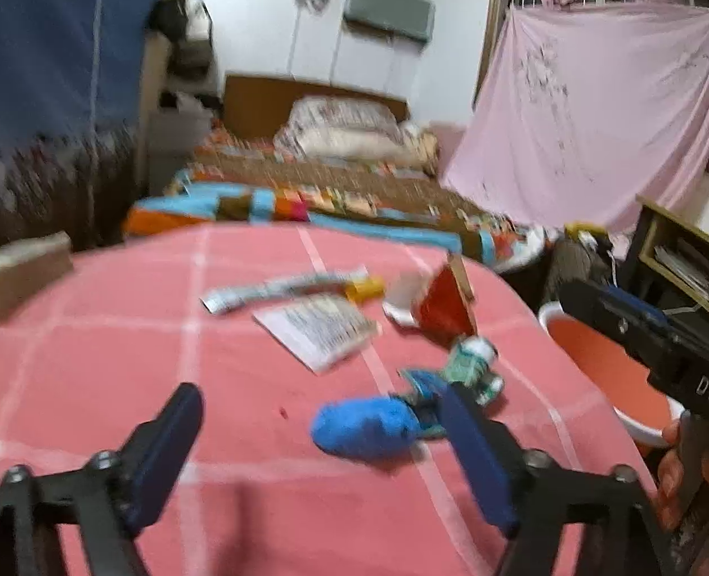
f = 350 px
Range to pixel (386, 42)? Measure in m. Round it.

Approximately 2.28 metres

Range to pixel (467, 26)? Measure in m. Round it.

Approximately 1.77 metres

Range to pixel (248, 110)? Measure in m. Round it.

Approximately 2.20 metres

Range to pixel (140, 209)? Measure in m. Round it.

Approximately 0.58 metres

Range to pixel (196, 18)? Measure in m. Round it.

Approximately 1.76 metres

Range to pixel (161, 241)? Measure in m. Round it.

Approximately 0.30 metres

